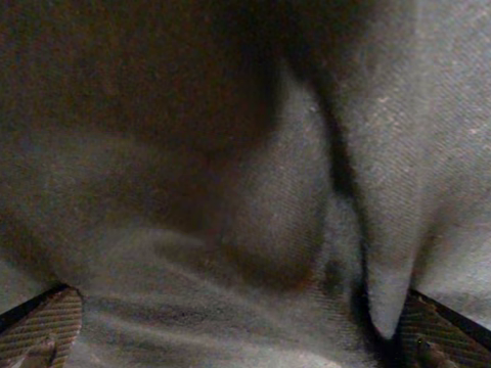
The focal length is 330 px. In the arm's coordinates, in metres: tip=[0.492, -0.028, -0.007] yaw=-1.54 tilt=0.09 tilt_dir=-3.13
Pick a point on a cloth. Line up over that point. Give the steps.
Cloth: pixel (229, 162)
Where the gripper would land: (235, 302)
Error right in the picture ~ -0.002 m
Error up in the picture ~ 0.042 m
Picture right, in the arm's axes = (cos(yaw), sin(yaw)) = (cos(-1.54), sin(-1.54)) = (0.031, -1.000)
Picture up, in the arm's axes = (-sin(yaw), cos(yaw)) = (1.000, 0.031)
Move = error right * picture right + error up * picture up = -0.002 * (0.031, -1.000) + 0.042 * (1.000, 0.031) = (0.042, 0.003) m
Goal = tip + move = (0.492, -0.028) + (0.042, 0.003) = (0.534, -0.025) m
Distance to move = sqrt(0.042**2 + 0.003**2) = 0.042 m
Already lined up (within 0.02 m)? 0.042 >= 0.02, so no
